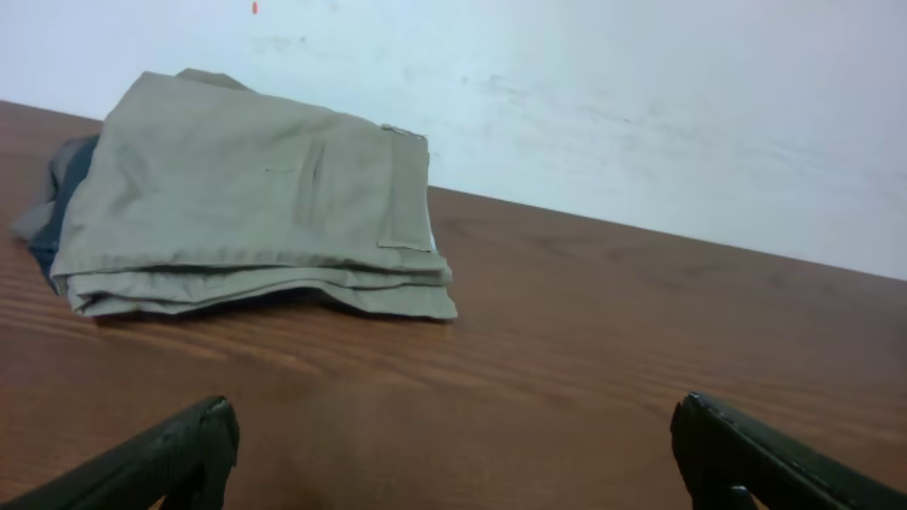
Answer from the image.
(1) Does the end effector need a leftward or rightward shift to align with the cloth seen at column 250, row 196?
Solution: left
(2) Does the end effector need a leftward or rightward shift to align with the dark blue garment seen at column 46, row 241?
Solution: left
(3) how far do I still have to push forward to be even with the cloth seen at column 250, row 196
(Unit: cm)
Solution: about 25.2 cm
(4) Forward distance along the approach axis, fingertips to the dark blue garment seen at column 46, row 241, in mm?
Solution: about 216 mm
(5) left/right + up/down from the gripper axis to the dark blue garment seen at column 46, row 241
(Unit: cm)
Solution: left: 28.5 cm and down: 5.8 cm
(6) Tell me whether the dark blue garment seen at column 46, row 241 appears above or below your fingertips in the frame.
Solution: above
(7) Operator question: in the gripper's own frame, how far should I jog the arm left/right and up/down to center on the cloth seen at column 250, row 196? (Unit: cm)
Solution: left: 15.3 cm and down: 3.7 cm
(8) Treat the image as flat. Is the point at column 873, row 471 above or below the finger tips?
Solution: below
